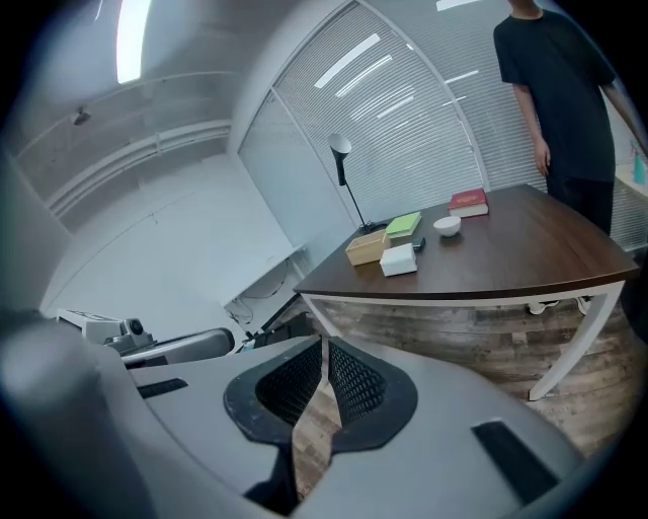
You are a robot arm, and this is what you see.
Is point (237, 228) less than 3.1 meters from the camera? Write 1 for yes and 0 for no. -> 1
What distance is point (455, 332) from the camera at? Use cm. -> 77.3 centimeters
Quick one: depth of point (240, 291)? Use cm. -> 151.8 centimeters
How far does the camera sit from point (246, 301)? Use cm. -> 173.3 centimeters
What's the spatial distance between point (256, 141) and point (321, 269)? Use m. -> 1.767 meters
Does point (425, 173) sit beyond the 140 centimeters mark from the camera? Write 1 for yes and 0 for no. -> 0
